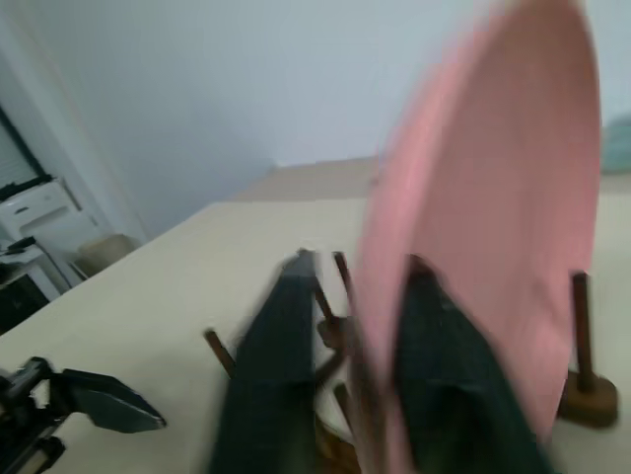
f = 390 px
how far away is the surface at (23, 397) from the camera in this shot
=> Somewhere near 204 mm.
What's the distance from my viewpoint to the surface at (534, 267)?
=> Depth: 187 mm.
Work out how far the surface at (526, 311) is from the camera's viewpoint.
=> Looks like 185 mm.
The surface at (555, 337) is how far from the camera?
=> Somewhere near 194 mm.
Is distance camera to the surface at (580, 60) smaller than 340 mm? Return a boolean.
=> true
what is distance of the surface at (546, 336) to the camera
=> The camera is 191 mm from the surface at (546, 336).
